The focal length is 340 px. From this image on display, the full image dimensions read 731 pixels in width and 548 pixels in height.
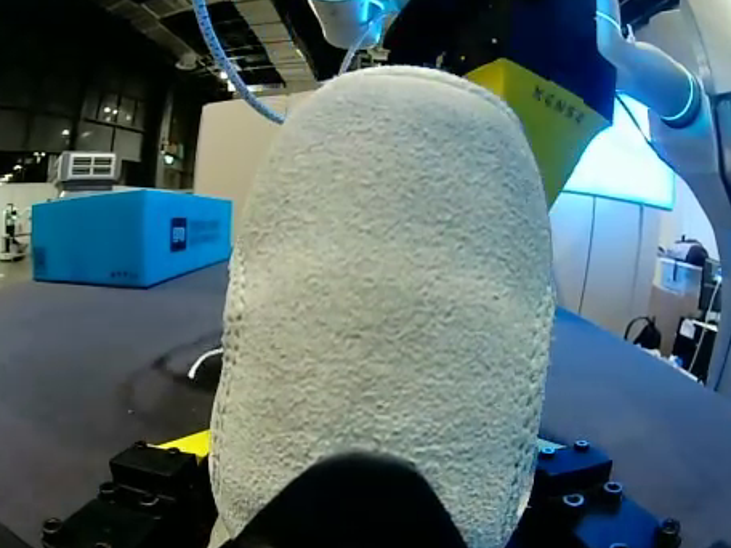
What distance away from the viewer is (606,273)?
2.07 metres

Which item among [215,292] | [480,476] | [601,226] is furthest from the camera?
[601,226]

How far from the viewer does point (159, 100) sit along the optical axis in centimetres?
501.8

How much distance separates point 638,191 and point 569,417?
76.06 inches

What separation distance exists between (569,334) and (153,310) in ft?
1.58

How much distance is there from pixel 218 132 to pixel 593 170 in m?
2.74

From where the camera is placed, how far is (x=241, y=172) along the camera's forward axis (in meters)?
2.50

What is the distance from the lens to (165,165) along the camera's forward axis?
5.20 m

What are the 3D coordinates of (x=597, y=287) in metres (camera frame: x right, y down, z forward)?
(1.726, 0.067, 2.103)

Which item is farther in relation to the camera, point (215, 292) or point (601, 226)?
point (601, 226)

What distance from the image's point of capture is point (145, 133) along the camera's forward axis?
4.93m

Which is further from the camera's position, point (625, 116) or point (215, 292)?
point (625, 116)

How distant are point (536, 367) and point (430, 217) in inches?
1.24

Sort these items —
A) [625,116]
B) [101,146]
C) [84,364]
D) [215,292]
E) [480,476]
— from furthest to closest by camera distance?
1. [101,146]
2. [625,116]
3. [215,292]
4. [84,364]
5. [480,476]

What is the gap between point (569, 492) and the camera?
0.194 ft

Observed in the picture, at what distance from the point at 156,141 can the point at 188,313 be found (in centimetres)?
648.4

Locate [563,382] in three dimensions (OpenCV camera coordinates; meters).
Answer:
(0.155, 0.081, 0.222)

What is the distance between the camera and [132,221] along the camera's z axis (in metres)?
0.39

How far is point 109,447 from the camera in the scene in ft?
0.35

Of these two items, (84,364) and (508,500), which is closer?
(508,500)

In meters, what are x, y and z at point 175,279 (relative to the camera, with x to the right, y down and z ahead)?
(-0.306, 0.004, 0.486)

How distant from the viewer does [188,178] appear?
553.4 cm

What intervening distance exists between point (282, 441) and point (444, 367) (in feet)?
0.09
